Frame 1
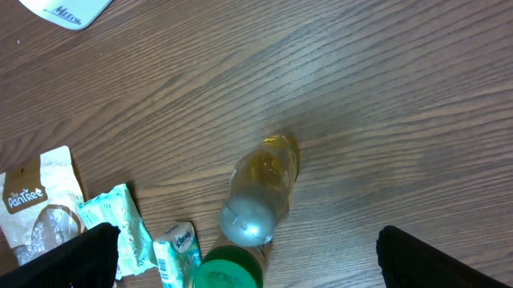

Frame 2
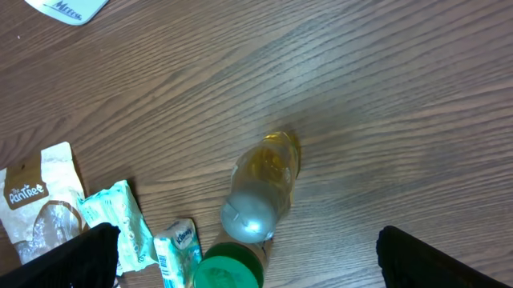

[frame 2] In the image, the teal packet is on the left.
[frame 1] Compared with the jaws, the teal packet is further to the left in the image.
